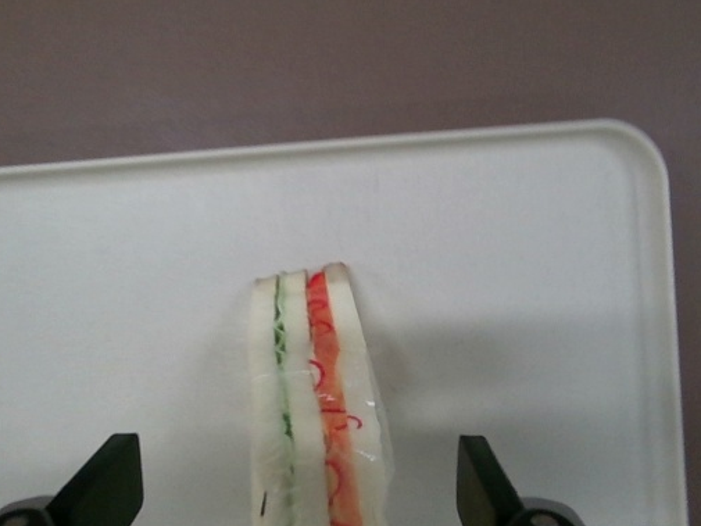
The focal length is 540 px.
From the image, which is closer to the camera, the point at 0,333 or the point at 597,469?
the point at 0,333

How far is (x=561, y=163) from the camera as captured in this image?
0.926 feet

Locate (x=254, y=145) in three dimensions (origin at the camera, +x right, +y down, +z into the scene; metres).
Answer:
(-0.048, -0.060, 0.273)

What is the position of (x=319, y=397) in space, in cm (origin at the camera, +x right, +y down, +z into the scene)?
(-1.2, 5.3, 21.2)

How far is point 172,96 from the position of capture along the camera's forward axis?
0.886 ft

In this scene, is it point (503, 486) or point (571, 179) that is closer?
point (503, 486)

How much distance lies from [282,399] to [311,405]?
0.044ft

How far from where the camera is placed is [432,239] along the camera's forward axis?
0.278 m

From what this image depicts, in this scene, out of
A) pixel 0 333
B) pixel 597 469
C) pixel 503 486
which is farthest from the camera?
pixel 597 469

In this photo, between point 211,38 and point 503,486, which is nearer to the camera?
point 503,486

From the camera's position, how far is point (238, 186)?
27.1cm

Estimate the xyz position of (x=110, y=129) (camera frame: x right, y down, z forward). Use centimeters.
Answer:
(-12.0, -6.7, 26.8)

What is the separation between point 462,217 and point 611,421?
5.35 inches

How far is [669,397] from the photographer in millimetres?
289

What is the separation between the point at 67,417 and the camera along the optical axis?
26.7 cm

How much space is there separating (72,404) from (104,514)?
0.165m

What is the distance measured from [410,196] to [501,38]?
0.312 ft

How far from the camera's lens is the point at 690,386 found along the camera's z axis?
0.951ft

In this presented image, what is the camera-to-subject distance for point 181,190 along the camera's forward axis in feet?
0.883

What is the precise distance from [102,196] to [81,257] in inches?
1.27

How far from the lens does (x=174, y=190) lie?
0.269 metres

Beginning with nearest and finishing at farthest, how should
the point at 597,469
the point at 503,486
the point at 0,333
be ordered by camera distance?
1. the point at 503,486
2. the point at 0,333
3. the point at 597,469

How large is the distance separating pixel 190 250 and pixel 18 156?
9.8 cm
